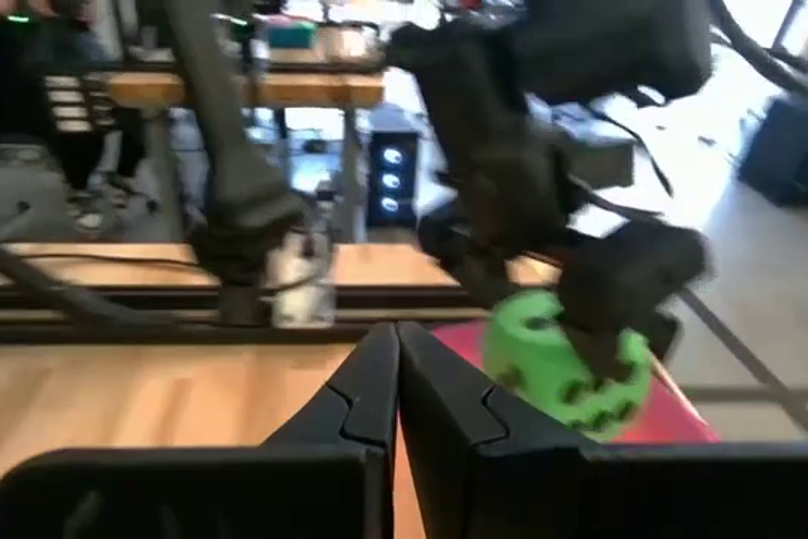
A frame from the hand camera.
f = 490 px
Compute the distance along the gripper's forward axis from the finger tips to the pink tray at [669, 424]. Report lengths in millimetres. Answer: 196mm
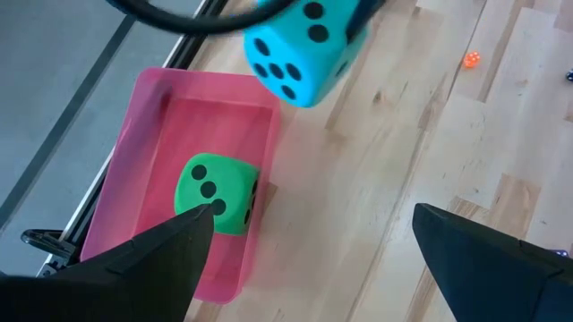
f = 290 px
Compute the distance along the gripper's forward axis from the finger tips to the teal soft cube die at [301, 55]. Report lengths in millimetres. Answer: 129mm
